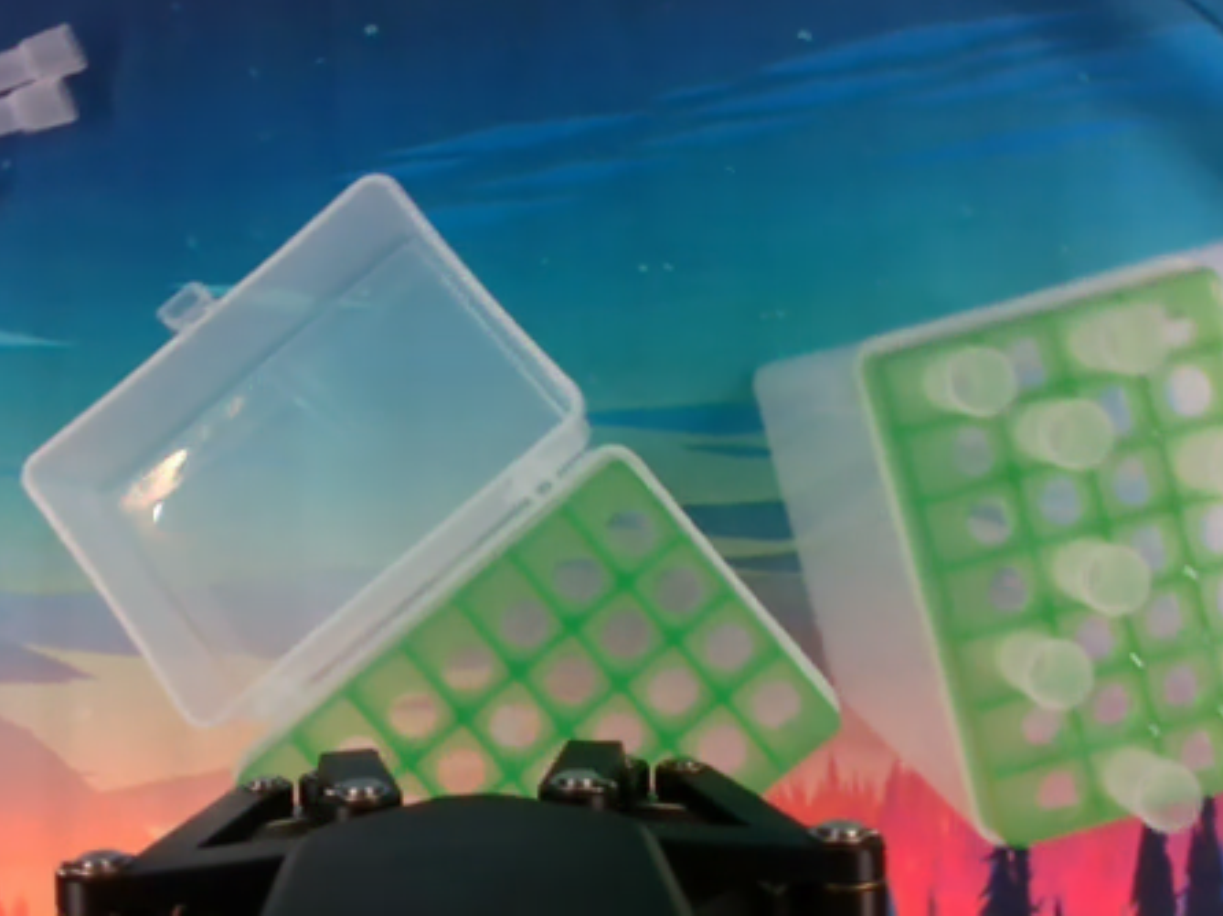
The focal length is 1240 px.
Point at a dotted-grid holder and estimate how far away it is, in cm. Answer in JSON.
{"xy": [994, 505], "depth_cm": 29.3}
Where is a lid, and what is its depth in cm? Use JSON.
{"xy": [346, 420], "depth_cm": 42.4}
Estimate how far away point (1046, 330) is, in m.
0.290
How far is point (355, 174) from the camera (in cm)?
42.1
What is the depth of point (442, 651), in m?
0.293
